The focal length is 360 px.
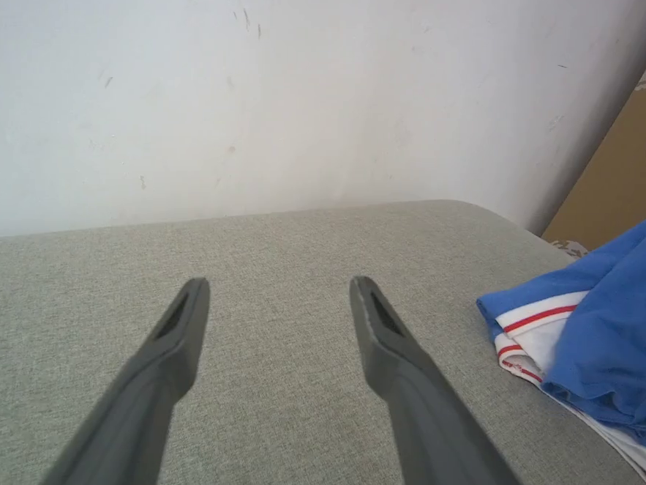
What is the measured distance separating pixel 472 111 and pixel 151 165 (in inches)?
23.13

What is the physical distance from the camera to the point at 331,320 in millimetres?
292

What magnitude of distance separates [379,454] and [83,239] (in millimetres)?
320

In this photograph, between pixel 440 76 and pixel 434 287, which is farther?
pixel 440 76

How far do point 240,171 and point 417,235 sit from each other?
0.901ft

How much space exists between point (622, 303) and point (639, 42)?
90.2 centimetres

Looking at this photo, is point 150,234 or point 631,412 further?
point 150,234

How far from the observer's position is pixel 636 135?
837mm

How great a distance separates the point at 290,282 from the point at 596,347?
236 mm

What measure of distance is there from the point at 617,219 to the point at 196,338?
1085mm

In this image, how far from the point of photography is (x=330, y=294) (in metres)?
0.321

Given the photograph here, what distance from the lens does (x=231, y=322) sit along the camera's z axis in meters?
0.269

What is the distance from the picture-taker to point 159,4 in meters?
0.379

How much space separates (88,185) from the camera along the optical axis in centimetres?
45.0

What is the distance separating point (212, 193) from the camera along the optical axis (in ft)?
1.780

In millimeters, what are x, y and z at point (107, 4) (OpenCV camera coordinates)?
(-229, -255, 356)

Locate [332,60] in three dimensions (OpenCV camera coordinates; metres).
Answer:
(0.013, -0.261, 0.515)

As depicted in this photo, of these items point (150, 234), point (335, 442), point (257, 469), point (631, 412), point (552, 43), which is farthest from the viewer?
point (552, 43)

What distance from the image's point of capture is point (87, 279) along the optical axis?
0.282m

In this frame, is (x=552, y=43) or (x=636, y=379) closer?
(x=636, y=379)

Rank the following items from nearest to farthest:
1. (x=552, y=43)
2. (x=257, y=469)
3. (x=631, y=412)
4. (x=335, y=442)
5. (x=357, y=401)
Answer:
(x=257, y=469) → (x=335, y=442) → (x=357, y=401) → (x=631, y=412) → (x=552, y=43)

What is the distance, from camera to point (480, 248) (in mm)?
467

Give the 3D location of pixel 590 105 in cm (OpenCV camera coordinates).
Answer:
(63.1, -32.5, 87.7)
